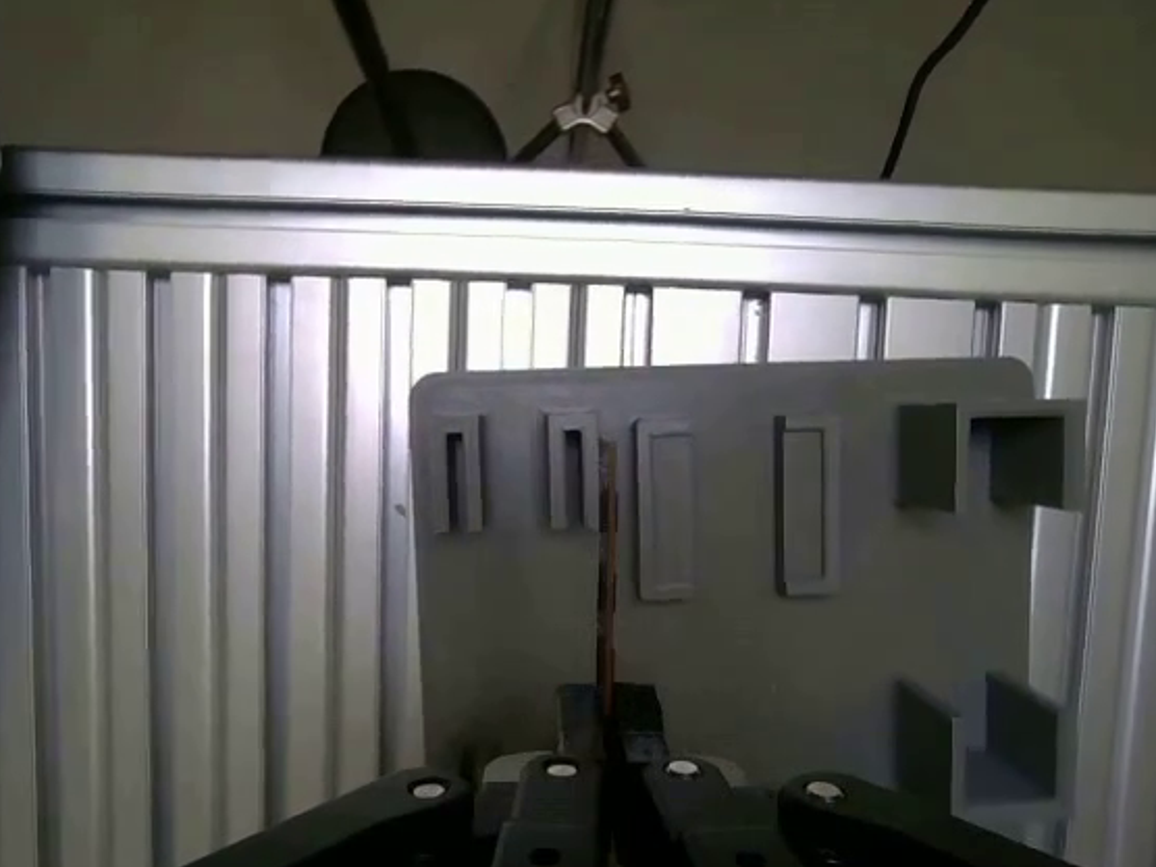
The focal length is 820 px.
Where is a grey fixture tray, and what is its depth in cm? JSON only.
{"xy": [824, 518], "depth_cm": 26.4}
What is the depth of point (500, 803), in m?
0.123
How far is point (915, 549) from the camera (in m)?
0.274
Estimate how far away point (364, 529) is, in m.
0.277
